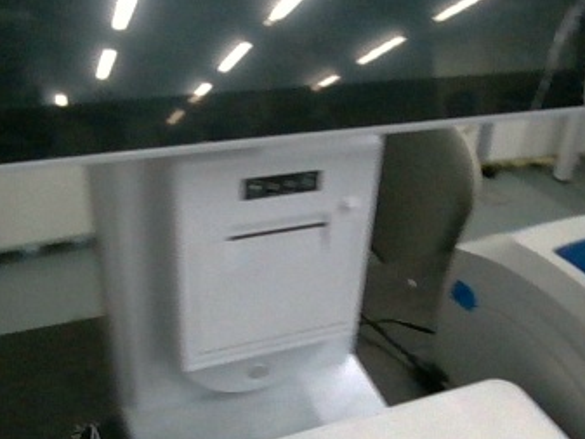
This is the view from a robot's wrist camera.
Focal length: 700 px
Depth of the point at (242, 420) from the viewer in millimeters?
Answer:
475 millimetres
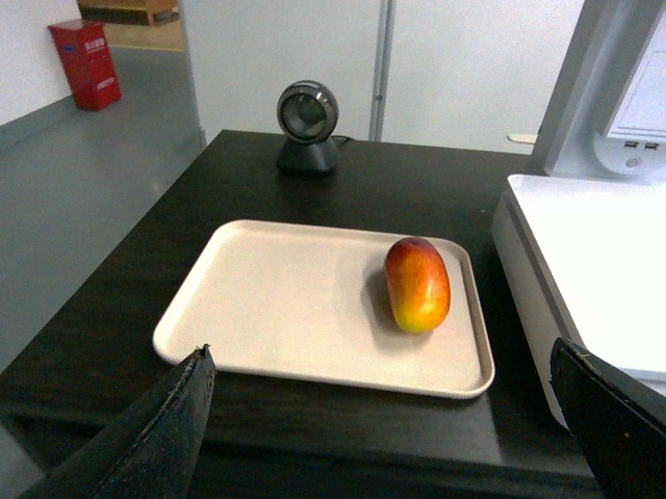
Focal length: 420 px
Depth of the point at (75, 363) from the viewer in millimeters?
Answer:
362 millimetres
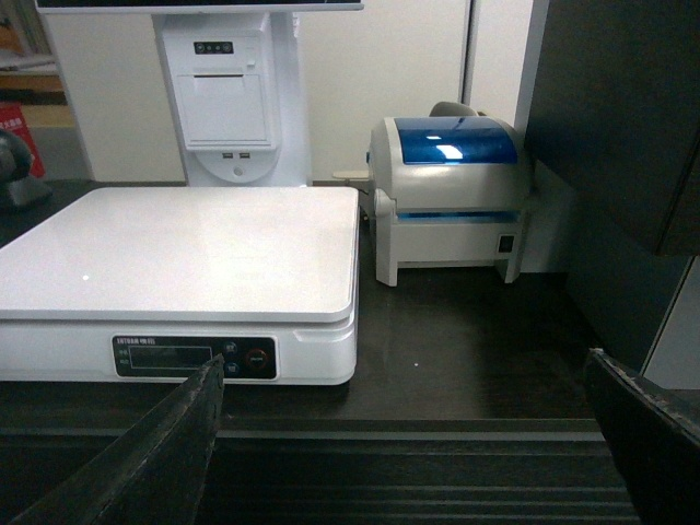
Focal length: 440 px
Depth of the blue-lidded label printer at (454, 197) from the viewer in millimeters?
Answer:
479 millimetres
